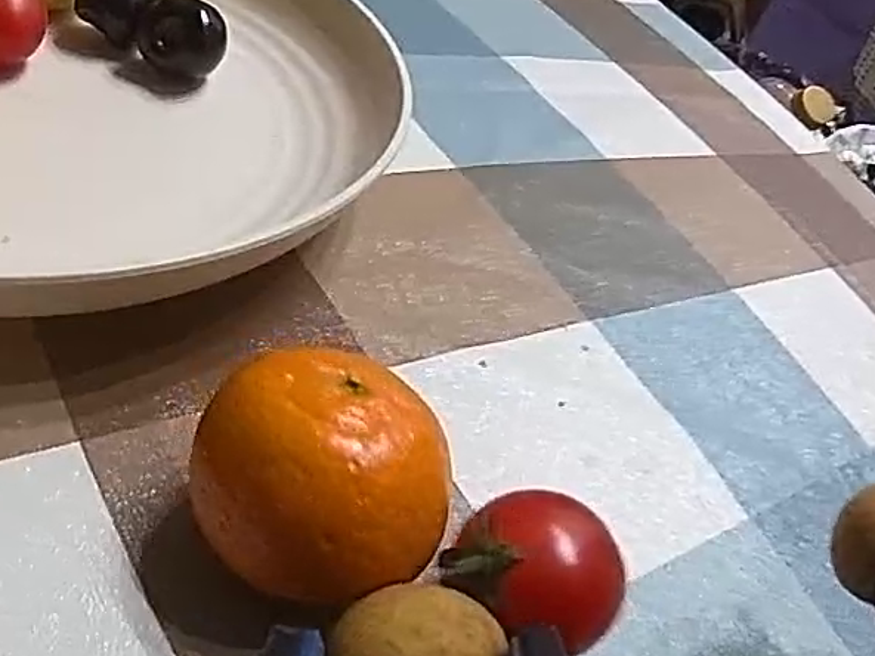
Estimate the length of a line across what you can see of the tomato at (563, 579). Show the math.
Real span ≈ 3.4 cm
Edges: (471, 517), (618, 617)
Apparent span = √((618 - 471)² + (617 - 517)²) = 178 px
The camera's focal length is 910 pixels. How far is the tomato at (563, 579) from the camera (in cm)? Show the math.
Distance from the camera = focal length · real span / apparent span = 910 · 3.4 / 178 = 17.4 cm
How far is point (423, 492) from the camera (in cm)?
15.7
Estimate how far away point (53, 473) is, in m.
0.177
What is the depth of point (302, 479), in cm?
14.8
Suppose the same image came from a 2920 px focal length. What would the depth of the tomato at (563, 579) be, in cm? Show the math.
Distance from the camera = focal length · real span / apparent span = 2920 · 3.4 / 178 = 55.8 cm
